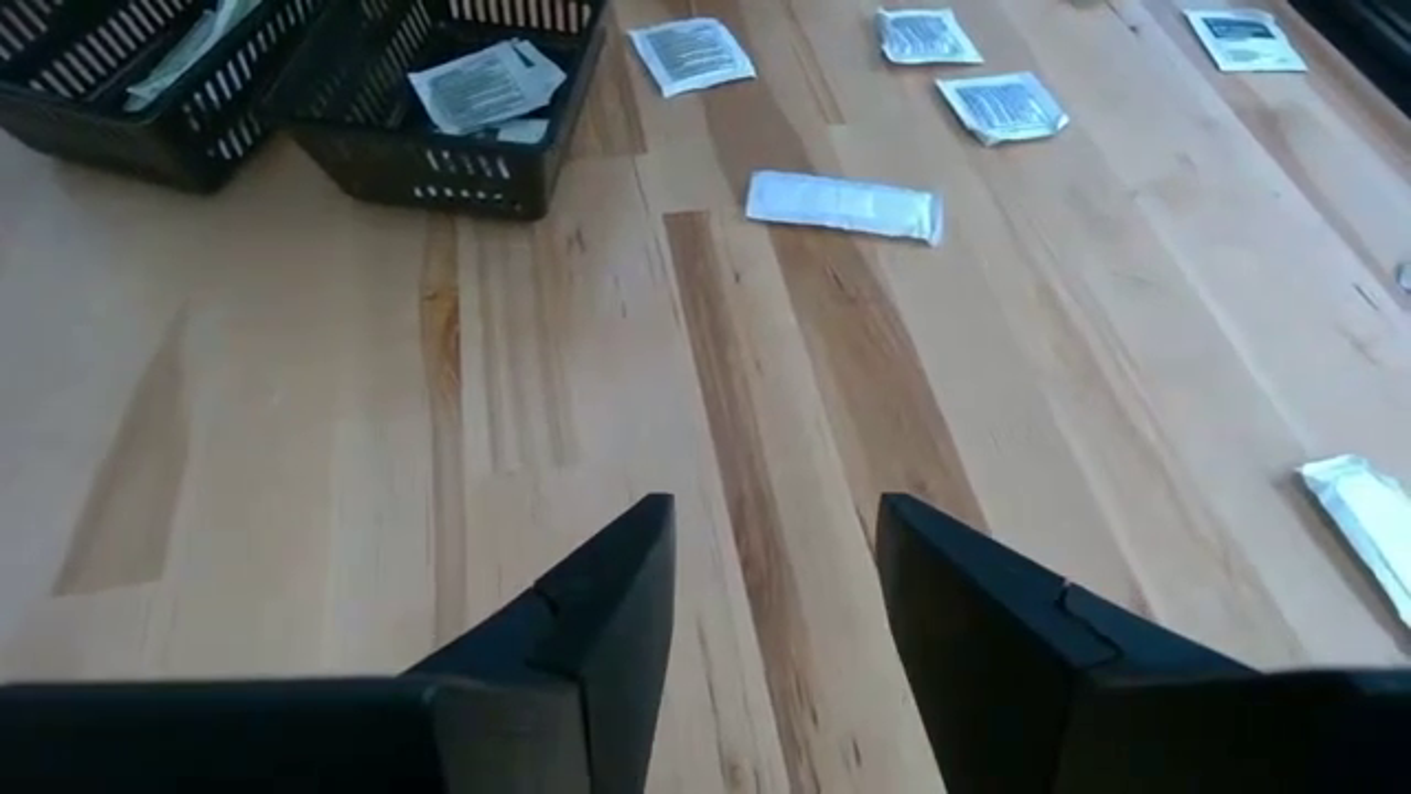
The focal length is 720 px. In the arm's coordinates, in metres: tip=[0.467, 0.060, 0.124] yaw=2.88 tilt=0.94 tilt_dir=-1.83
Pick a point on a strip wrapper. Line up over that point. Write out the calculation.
Strip wrapper: at (845, 208)
Spot straight below the gripper: (754, 692)
Gap right in the picture ~ 0.044 m
Gap up in the picture ~ 0.205 m
Picture right, in the arm's axes = (cos(yaw), sin(yaw)) = (cos(2.88), sin(2.88)) = (-0.966, 0.259)
Picture up, in the arm's axes = (-sin(yaw), cos(yaw)) = (-0.259, -0.966)
Move = gap right * picture right + gap up * picture up = 0.044 * (-0.966, 0.259) + 0.205 * (-0.259, -0.966) = (-0.096, -0.187) m
Goal = tip + move = (0.467, 0.060) + (-0.096, -0.187) = (0.371, -0.127) m
Length of the move = sqrt((-0.096)**2 + (-0.187)**2) = 0.210 m
Already lined up (within 0.02 m)? 0.210 >= 0.02, so no
